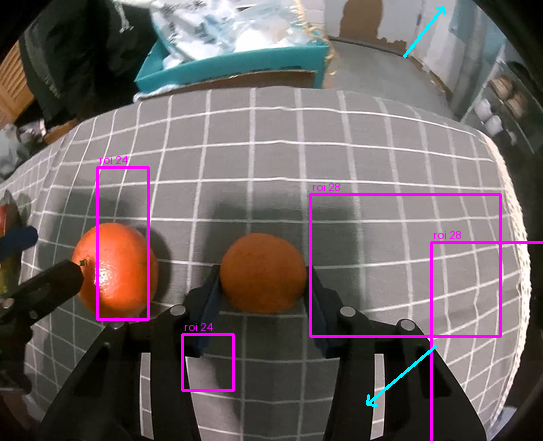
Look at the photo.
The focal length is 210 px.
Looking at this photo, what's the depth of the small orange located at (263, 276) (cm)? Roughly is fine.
9 centimeters
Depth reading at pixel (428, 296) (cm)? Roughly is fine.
11 centimeters
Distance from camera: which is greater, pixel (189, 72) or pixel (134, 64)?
pixel (134, 64)
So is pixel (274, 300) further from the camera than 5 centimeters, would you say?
yes
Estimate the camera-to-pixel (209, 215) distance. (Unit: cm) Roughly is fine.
15 centimeters
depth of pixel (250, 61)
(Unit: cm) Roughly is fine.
27 centimeters
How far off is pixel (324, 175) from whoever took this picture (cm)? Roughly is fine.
15 centimeters
